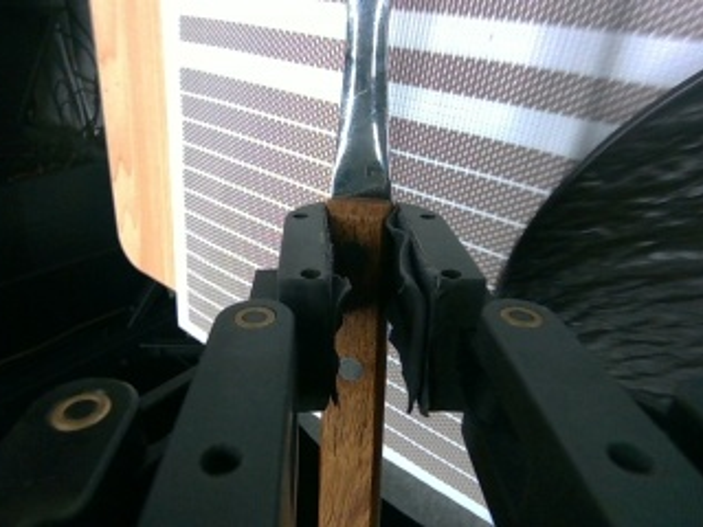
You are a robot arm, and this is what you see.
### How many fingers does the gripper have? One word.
Two

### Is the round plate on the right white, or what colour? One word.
Black

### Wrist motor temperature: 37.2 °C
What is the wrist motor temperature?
The wrist motor temperature is 37.2 °C.

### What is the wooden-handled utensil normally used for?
Eating food

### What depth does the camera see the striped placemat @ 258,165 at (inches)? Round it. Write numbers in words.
Nine inches

